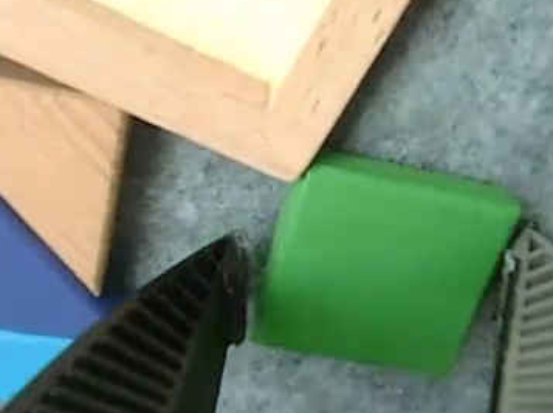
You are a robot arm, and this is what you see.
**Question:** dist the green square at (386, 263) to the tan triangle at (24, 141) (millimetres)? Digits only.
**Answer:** 58

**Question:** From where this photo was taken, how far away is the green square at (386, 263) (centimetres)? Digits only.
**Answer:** 11.1

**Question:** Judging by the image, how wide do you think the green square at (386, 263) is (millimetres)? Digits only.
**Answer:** 35

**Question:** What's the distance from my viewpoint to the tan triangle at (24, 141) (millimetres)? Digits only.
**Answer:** 102

